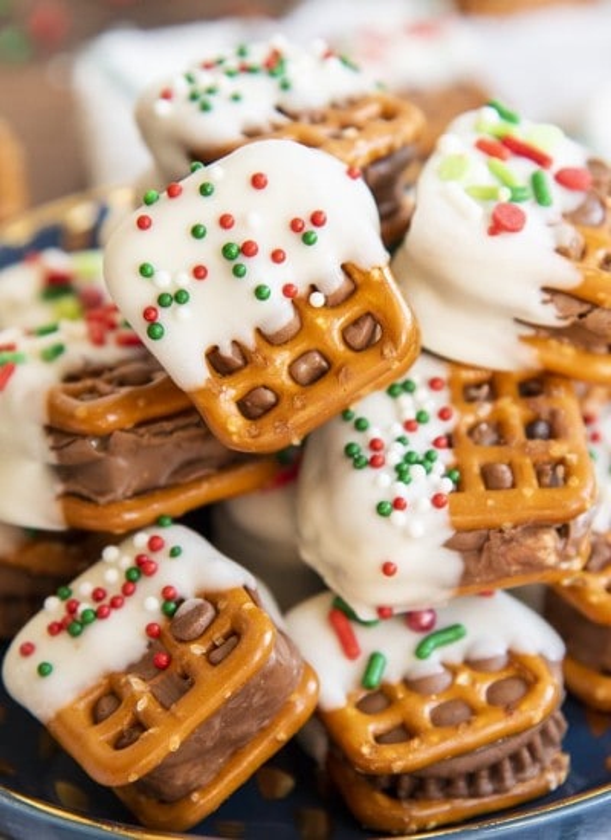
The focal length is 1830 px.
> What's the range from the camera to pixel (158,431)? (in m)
Around 0.202 m.
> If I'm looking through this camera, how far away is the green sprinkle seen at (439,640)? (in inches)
Around 7.9 in.
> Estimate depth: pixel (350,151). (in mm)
Around 207 mm.
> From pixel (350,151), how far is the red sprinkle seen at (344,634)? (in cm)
Around 5.5 cm.
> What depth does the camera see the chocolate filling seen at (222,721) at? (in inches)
Around 7.4 in.
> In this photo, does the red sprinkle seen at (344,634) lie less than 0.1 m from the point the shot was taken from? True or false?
False.
